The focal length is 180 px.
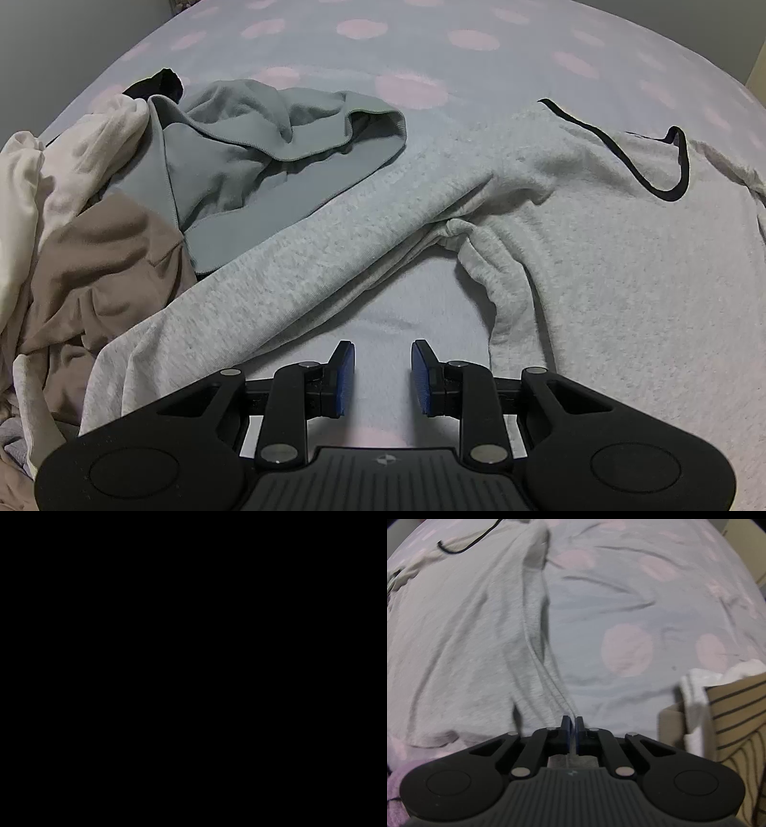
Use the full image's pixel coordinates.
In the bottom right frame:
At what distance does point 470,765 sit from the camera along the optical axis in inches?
2.14

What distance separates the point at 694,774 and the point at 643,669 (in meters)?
0.175

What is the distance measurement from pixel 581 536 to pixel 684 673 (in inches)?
11.26

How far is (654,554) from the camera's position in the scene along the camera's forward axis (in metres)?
0.243

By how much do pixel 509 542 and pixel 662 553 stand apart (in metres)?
0.286

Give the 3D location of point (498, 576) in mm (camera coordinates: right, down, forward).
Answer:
(-124, -166, 227)

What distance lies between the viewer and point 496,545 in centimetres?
23.0

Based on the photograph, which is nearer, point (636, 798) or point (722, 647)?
point (636, 798)

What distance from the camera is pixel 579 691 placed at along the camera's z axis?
20.6 centimetres

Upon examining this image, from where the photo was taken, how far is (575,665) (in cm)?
21.3

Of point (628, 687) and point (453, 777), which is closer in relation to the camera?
point (453, 777)

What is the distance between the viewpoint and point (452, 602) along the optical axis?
22.0cm

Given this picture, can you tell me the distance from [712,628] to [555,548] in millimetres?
299

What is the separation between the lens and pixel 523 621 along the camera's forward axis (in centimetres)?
21.5

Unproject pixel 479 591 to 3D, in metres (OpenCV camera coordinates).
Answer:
(-0.156, -0.144, 0.228)

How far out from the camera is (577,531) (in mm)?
242

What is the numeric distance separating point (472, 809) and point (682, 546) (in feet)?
1.578

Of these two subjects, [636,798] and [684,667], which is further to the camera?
[684,667]

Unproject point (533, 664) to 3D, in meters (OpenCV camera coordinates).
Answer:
(-0.050, -0.019, 0.202)

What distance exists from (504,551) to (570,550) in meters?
0.114

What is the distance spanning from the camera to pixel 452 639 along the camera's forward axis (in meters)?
0.209
